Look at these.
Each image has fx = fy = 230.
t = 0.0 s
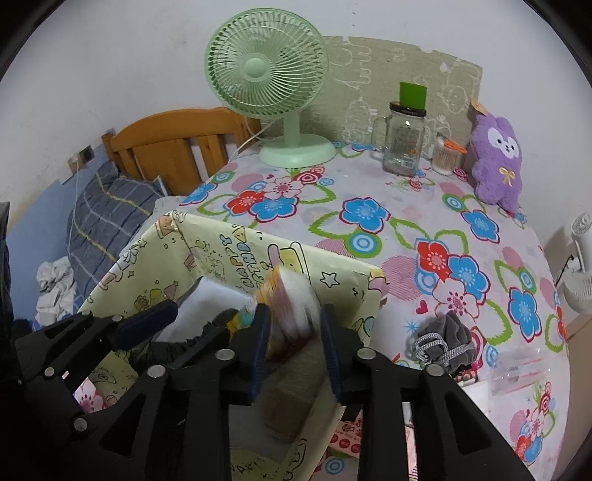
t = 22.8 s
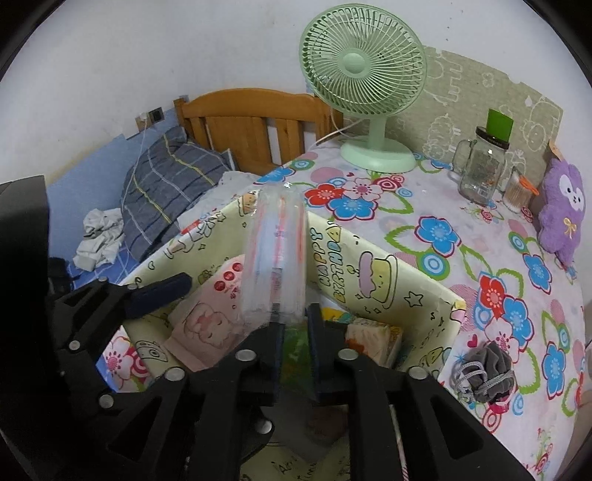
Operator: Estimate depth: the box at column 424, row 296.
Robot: ~5.0 in.
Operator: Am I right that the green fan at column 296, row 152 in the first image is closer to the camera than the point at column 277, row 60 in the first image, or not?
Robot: No.
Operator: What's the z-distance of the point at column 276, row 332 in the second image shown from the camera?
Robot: ~3.9 in.
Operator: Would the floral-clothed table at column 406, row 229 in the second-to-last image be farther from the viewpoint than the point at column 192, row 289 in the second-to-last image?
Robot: Yes.
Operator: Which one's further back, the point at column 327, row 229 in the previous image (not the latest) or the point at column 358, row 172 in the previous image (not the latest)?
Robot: The point at column 358, row 172 in the previous image (not the latest).
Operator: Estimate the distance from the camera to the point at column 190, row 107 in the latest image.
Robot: ~34.7 in.
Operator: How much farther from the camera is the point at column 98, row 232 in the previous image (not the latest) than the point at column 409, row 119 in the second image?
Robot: 8.3 in.
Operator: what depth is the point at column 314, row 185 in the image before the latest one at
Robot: ~15.1 in.
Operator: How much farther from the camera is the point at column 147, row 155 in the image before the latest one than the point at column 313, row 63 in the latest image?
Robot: 19.1 in.
